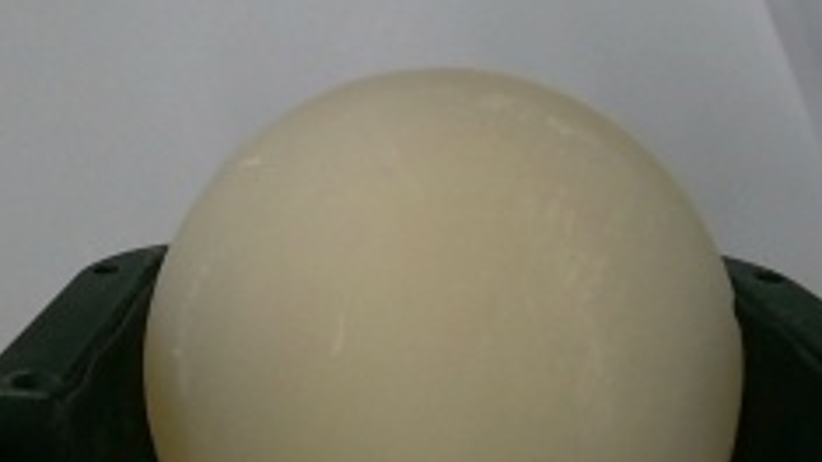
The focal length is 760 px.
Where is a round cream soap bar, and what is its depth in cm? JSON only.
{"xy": [445, 351], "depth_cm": 6.4}
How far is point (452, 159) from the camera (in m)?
0.07
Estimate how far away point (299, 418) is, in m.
0.07
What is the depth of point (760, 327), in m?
0.07
